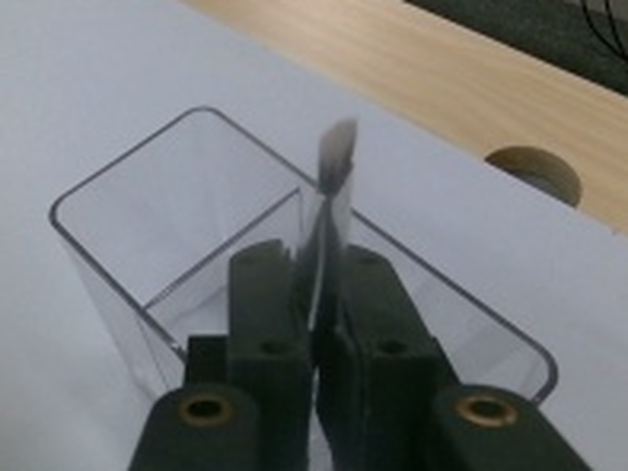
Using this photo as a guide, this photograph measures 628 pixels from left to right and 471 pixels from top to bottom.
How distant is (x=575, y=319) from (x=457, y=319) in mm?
126

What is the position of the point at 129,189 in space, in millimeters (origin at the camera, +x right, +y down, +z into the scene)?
(-56, -14, 207)

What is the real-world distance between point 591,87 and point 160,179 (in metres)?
0.276

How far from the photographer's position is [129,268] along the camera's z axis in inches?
8.73

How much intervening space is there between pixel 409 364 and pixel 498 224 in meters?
0.243

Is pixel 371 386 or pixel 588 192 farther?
pixel 588 192

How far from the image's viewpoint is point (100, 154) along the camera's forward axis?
13.23 inches

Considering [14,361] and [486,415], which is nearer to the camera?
[486,415]

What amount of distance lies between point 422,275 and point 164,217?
0.292 feet

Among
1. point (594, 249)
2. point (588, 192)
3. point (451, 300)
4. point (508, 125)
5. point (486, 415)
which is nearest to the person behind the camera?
point (486, 415)

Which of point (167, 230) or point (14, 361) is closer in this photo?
point (167, 230)

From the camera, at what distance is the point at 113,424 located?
25.5 centimetres

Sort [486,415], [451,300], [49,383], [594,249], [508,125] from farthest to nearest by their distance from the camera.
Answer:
[508,125], [594,249], [49,383], [451,300], [486,415]

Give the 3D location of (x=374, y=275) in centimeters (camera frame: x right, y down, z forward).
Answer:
(0.8, 0.6, 10.0)

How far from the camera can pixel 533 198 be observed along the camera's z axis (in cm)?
32.1

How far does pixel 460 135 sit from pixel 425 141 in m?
0.041

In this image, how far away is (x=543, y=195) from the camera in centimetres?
32.2

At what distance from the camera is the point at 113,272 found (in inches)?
8.49

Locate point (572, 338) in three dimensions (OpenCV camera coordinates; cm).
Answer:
(9.9, 4.0, 27.8)

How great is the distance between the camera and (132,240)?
0.217m

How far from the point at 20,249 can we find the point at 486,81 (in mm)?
264

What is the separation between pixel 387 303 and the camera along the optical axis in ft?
0.299

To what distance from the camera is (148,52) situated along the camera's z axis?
0.381m
